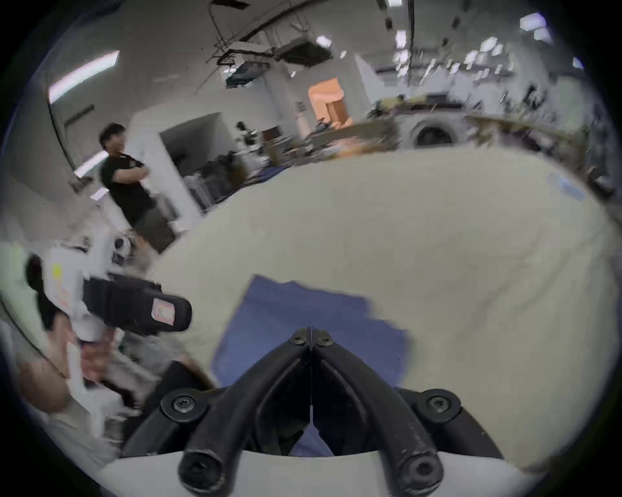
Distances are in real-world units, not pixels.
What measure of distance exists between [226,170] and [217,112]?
175.0cm

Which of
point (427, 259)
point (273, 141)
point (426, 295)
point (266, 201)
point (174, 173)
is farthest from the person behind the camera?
point (273, 141)

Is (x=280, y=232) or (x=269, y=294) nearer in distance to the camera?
(x=269, y=294)

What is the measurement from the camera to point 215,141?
4.447 meters

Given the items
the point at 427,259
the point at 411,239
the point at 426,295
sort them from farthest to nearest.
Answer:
the point at 411,239 > the point at 427,259 > the point at 426,295

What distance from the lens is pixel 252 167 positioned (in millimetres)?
4760

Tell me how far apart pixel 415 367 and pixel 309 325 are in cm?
13.6

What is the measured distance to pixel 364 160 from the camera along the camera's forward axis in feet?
2.649

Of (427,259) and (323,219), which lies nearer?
(427,259)

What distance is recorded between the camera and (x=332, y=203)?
1.628 feet

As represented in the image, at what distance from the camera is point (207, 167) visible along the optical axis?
158.05 inches

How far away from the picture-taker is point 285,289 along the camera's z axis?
291 millimetres

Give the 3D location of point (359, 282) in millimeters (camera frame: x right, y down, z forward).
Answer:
(69, 48, 251)

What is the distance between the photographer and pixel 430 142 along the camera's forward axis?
1086 millimetres

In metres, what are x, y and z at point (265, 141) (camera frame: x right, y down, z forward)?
(-1.319, -3.126, 4.713)

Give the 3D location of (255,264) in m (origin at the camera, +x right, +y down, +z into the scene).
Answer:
(-0.120, 0.035, 0.383)

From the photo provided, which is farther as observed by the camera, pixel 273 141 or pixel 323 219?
pixel 273 141

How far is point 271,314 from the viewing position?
25.9cm

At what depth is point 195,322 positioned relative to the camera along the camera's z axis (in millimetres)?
303

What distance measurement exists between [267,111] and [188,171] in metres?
3.392

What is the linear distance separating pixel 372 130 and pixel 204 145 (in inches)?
223.46

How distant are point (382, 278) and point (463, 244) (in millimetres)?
152

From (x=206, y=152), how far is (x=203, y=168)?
1.597 metres
